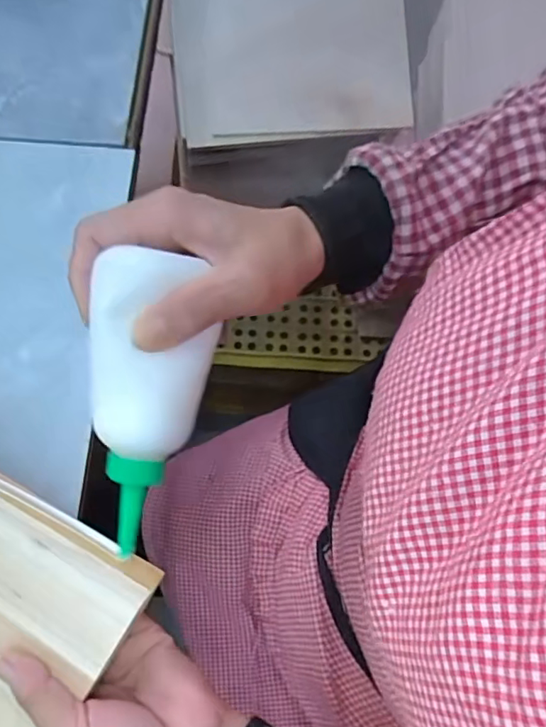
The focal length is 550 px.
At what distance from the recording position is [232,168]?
555 mm

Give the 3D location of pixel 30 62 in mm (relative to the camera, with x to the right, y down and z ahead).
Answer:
(-195, -236, 454)

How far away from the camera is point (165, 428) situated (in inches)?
10.73

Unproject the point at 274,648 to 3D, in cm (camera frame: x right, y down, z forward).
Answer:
(0.1, 24.1, 43.7)

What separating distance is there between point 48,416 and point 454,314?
270 mm

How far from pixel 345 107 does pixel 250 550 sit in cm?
39.2

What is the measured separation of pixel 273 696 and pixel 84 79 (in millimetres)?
534

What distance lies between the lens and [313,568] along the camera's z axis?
38.6cm

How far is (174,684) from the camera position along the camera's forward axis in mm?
272

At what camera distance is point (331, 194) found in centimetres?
32.0

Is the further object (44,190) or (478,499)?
(44,190)

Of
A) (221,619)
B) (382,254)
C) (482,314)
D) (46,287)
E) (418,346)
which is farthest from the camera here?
(221,619)

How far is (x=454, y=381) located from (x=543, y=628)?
0.301 feet

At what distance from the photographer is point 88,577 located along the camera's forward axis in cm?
27.0

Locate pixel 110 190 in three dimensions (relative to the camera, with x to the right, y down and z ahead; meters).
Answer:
(-0.127, -0.131, 0.433)

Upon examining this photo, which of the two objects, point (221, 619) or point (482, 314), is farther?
point (221, 619)

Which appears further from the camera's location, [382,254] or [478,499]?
[382,254]

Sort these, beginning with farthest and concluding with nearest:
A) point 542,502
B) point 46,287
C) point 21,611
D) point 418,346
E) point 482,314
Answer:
point 46,287, point 21,611, point 418,346, point 482,314, point 542,502

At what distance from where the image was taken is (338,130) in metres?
0.52

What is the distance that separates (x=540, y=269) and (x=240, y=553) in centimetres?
35.5

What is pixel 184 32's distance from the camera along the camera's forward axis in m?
0.49

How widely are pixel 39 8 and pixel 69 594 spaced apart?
46.9 cm

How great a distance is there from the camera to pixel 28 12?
0.47m
